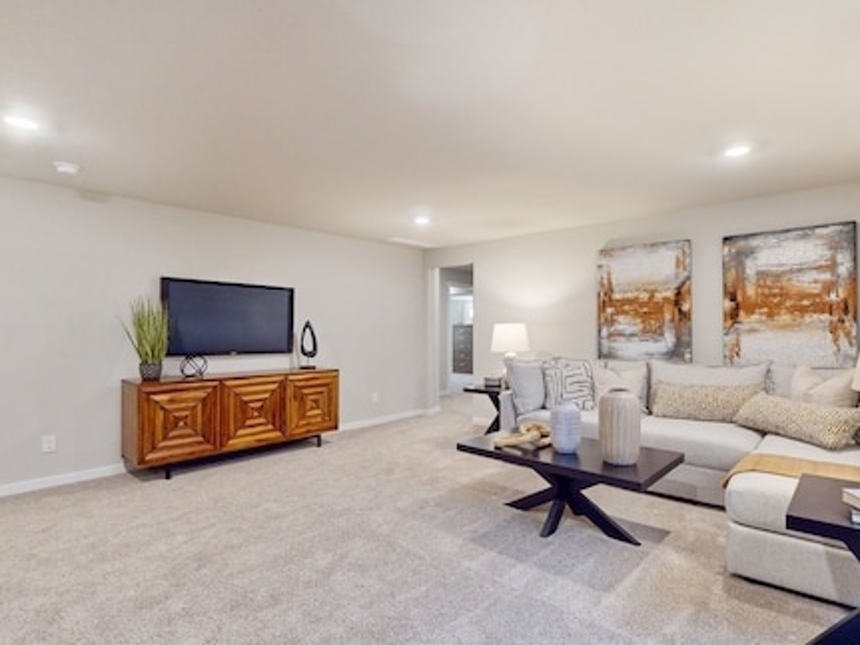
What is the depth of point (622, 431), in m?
2.508
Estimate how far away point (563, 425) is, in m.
2.725
